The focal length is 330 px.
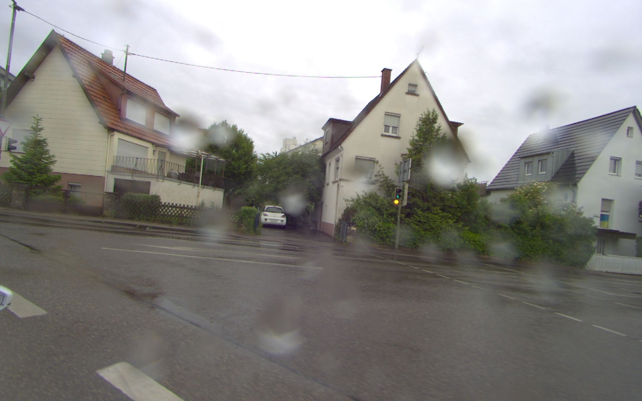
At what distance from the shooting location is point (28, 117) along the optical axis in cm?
1853

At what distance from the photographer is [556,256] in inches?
736

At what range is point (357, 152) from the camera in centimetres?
1974

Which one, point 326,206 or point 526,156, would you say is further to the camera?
point 526,156

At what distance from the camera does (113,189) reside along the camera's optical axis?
1784cm

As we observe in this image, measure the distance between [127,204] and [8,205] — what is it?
173 inches

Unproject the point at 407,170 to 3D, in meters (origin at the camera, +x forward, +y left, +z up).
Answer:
(16.42, -4.23, 1.87)

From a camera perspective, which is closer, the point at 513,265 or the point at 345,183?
the point at 513,265

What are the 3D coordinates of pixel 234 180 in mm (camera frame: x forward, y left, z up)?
(31277, 8363, 2593)

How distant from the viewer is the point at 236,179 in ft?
102

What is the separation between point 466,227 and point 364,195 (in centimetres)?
597

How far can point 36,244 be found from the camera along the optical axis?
24.0 feet

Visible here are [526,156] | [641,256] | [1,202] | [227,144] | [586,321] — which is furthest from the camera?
[227,144]

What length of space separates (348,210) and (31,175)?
613 inches

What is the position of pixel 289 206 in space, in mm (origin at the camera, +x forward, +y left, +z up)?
(25294, 2505, 229)

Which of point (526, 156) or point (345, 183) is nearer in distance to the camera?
point (345, 183)

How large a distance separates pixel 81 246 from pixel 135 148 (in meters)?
13.8

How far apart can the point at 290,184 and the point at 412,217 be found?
902 centimetres

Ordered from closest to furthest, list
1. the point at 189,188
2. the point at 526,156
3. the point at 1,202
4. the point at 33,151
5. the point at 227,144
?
the point at 1,202 → the point at 33,151 → the point at 189,188 → the point at 526,156 → the point at 227,144

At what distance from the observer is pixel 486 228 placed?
1854 centimetres

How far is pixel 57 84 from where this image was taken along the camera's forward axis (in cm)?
1831

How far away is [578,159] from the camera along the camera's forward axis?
23928 mm

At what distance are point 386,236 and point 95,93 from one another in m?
17.4
